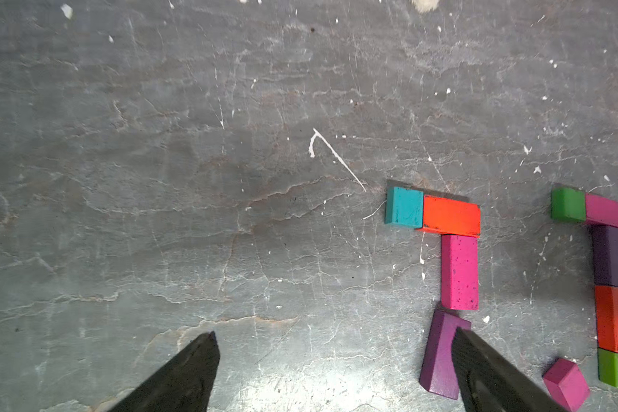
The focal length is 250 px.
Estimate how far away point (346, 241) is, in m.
0.21
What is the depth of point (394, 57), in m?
0.25
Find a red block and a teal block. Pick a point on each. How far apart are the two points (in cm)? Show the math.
Red block: at (450, 217), depth ~ 22.3 cm
Teal block: at (404, 207), depth ~ 21.4 cm
Difference across the image ~ 4.6 cm
Depth difference = 22.3 - 21.4 = 0.9 cm
Straight-line distance = sqrt(difference across the image**2 + depth difference**2) = sqrt(4.6**2 + 0.9**2) = 4.7 cm
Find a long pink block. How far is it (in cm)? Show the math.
Position in the image: (459, 272)
Edge pixels: (441, 272), (478, 272)
Apparent size = 478 - 441 = 37 px
True size ~ 3.3 cm
Depth = focal length * true size / apparent size = 250 * 3.3 / 37 = 22.3 cm
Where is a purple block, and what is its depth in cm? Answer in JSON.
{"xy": [439, 353], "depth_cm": 20.5}
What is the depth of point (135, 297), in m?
0.17
